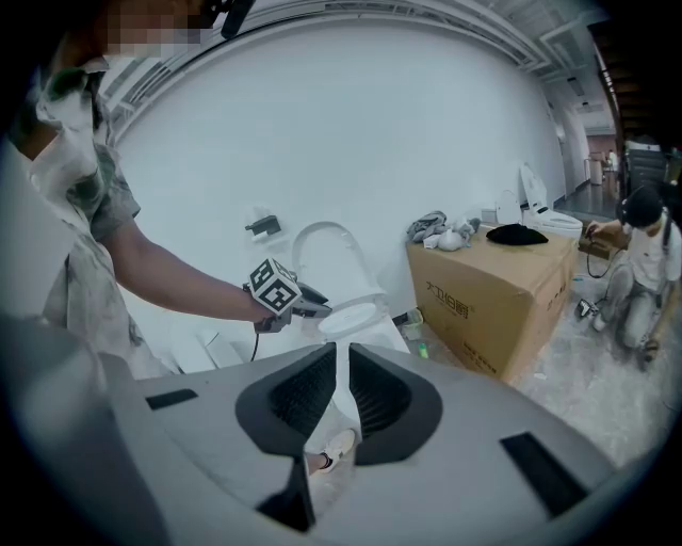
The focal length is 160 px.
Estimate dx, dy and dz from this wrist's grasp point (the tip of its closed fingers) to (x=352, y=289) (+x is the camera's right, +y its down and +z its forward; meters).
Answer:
(0.062, 0.077, 0.745)

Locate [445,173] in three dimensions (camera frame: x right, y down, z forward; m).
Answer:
(0.775, -0.684, 0.981)

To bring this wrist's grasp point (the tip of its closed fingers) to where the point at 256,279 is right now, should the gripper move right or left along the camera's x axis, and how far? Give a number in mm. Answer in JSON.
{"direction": "left", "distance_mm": 155}

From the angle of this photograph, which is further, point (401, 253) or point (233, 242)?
point (401, 253)

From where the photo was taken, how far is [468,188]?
1033 millimetres

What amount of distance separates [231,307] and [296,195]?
0.817 metres

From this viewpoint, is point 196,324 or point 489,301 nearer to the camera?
point 489,301

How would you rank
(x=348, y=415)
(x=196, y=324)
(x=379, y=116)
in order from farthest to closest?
(x=196, y=324) → (x=379, y=116) → (x=348, y=415)

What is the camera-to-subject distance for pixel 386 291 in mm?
1178

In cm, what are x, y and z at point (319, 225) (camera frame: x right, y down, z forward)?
(-11.5, -20.0, 79.4)

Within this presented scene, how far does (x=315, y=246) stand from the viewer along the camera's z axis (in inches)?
32.33

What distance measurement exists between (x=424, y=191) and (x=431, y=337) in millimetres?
1060

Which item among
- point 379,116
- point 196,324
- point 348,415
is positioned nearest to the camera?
point 348,415

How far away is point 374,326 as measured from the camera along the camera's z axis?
0.788 m

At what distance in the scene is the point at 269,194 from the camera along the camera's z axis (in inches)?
35.10

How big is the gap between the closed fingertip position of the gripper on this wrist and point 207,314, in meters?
0.310

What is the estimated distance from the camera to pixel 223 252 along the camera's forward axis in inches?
37.12

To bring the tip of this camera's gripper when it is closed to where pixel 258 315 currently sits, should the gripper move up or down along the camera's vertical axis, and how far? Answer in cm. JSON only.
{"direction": "down", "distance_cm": 5.1}

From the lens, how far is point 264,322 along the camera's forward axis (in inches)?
12.79

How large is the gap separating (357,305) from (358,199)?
2.106 ft

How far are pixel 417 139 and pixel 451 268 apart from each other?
0.917m

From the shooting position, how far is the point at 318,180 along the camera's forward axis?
0.908m

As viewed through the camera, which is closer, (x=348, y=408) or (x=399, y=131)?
(x=348, y=408)

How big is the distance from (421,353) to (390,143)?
1325mm

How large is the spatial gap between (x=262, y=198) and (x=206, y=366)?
3.831 feet

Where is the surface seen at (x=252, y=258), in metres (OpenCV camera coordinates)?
(-0.594, -0.043, 0.984)

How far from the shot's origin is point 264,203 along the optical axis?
902mm
